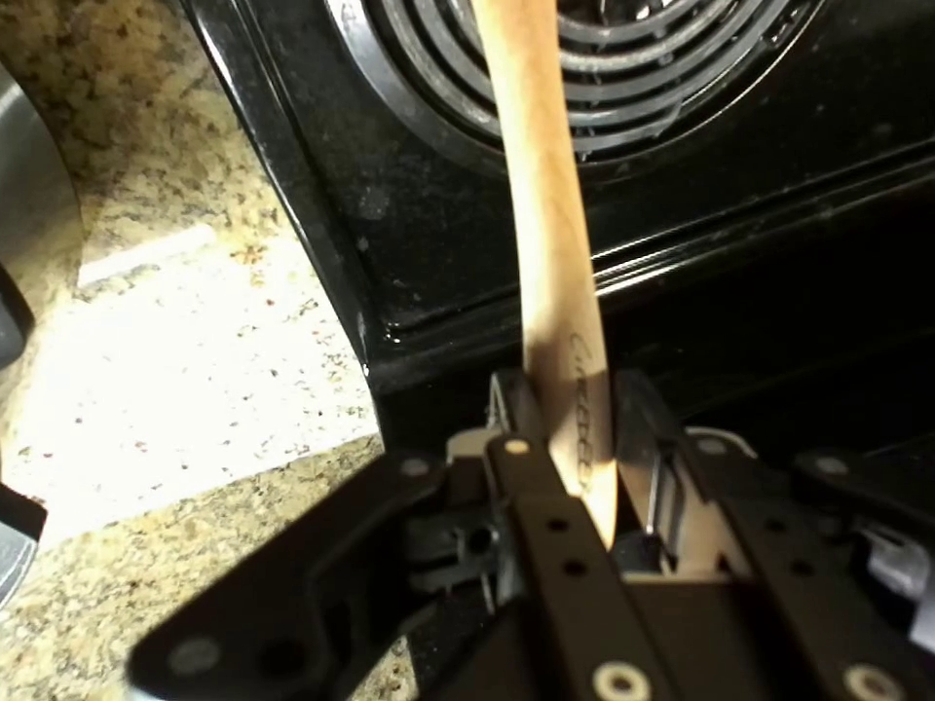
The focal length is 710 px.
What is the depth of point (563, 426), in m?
0.160
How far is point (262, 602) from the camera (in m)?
0.090
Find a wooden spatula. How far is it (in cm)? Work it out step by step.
Location: (563, 332)
Endpoints: (520, 276), (591, 266)
Apparent size = √((591 - 520)² + (276 - 266)²) = 72 px
Physical size ≈ 1.6 cm
Distance from the camera = focal length × physical size / apparent size = 710 × 1.6 / 72 = 15.8 cm
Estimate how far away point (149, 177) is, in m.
0.356
